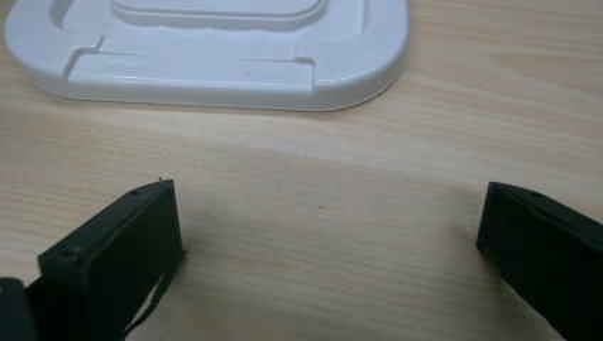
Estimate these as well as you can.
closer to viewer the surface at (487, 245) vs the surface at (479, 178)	the surface at (487, 245)
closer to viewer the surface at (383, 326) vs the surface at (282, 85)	the surface at (383, 326)
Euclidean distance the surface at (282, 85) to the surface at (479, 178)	3 inches
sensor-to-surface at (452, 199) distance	4 inches
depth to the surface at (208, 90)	5 inches
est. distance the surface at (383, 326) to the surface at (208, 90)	4 inches
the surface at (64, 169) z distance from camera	4 inches
